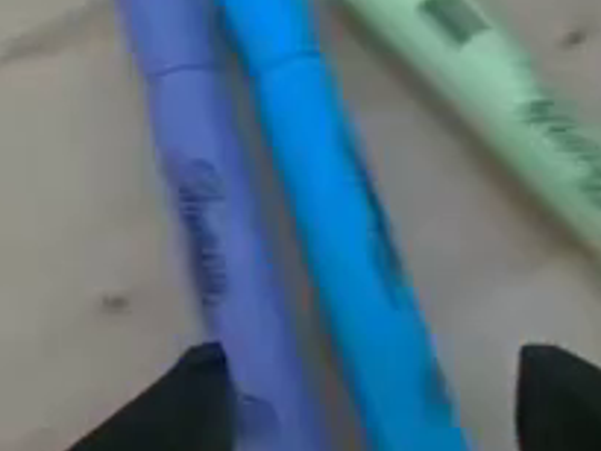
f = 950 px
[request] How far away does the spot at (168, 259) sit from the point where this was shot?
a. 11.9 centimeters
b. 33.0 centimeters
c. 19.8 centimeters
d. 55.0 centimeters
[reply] c. 19.8 centimeters
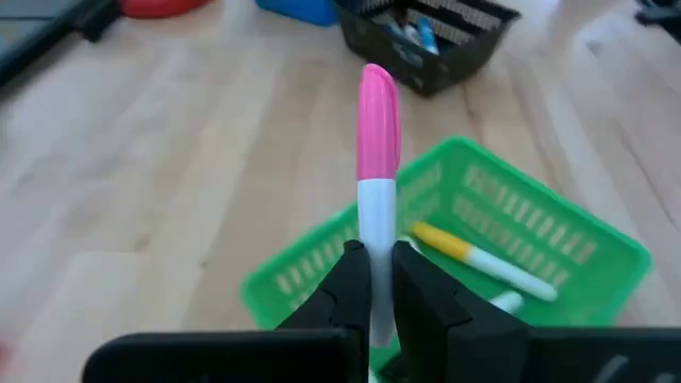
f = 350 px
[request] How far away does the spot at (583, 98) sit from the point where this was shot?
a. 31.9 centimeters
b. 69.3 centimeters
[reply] a. 31.9 centimeters
